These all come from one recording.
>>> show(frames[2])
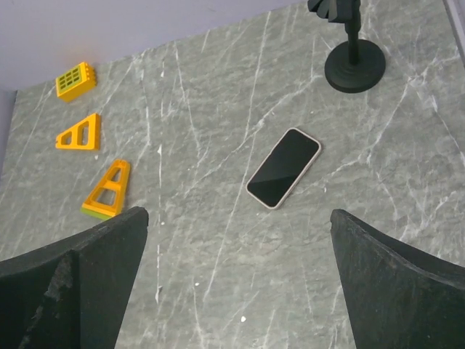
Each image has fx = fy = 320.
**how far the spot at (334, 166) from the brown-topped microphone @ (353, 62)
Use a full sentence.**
distance from the spot at (334, 166) to the brown-topped microphone @ (353, 62) is roughly 197 millimeters

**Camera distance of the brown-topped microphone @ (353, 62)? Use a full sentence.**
Looking through the camera, the brown-topped microphone @ (353, 62) is about 568 millimeters away.

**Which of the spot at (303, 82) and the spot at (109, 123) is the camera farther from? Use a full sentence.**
As for the spot at (303, 82) and the spot at (109, 123), the farther away is the spot at (109, 123).

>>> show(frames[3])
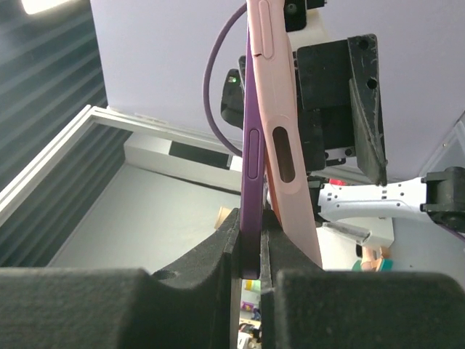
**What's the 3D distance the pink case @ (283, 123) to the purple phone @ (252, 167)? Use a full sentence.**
The distance separating the pink case @ (283, 123) and the purple phone @ (252, 167) is roughly 19 millimeters.

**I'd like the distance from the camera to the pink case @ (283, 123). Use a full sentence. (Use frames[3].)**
The pink case @ (283, 123) lies at roughly 111 millimeters from the camera.

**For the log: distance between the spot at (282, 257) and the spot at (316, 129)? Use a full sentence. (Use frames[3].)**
The distance separating the spot at (282, 257) and the spot at (316, 129) is roughly 187 millimeters.

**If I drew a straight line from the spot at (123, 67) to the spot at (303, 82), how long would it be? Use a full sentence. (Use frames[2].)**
Going straight from the spot at (123, 67) to the spot at (303, 82) covers 473 millimeters.

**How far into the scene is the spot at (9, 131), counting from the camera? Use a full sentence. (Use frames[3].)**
The z-distance from the camera to the spot at (9, 131) is 2287 millimeters.

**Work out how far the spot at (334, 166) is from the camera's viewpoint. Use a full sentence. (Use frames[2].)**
Looking through the camera, the spot at (334, 166) is about 554 millimeters away.

